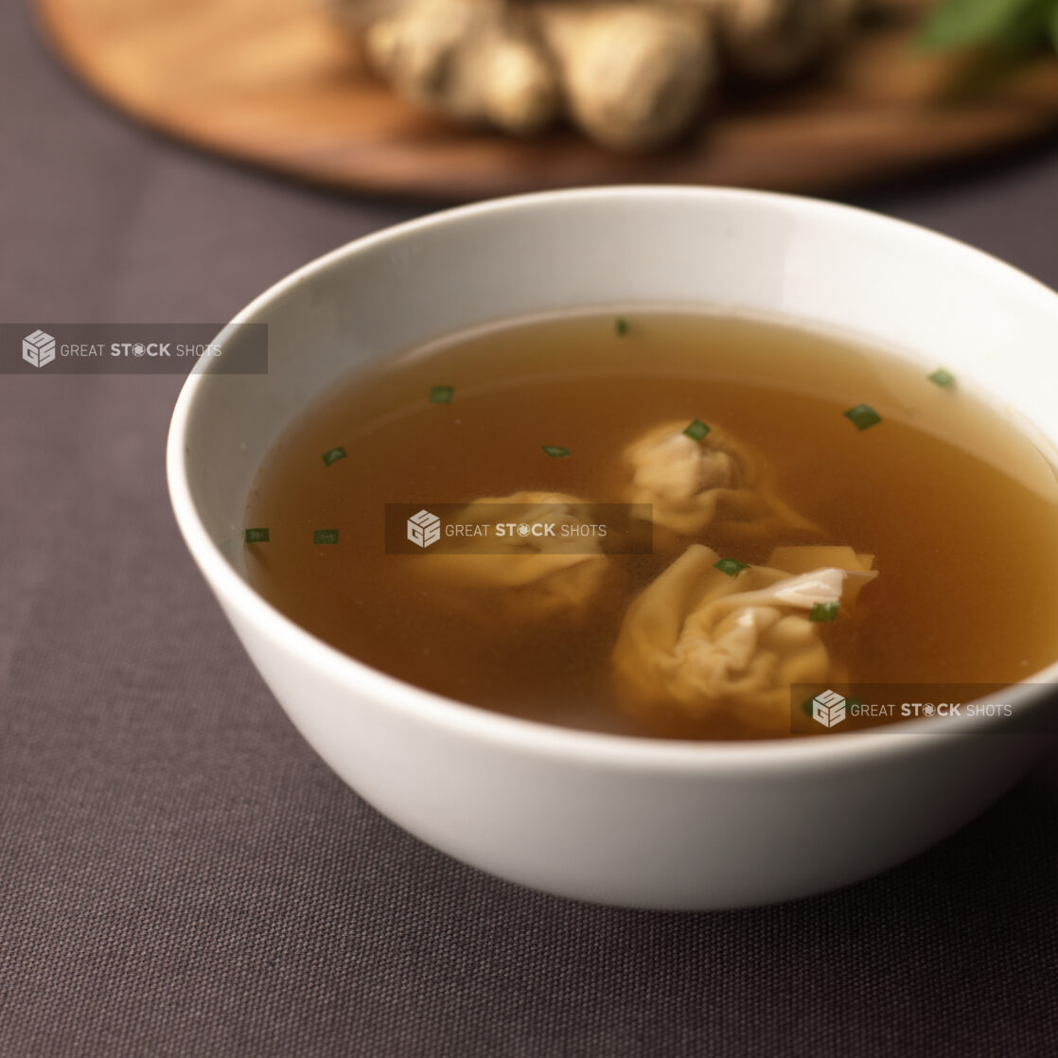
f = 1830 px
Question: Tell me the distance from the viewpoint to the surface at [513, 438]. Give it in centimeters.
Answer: 35.2 cm

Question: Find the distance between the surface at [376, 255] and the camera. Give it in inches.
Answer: 13.2 in

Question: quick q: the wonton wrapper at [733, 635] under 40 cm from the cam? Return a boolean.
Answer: true

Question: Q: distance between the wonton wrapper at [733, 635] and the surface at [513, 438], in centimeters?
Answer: 7.0 cm

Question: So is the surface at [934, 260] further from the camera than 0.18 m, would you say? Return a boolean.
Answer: true

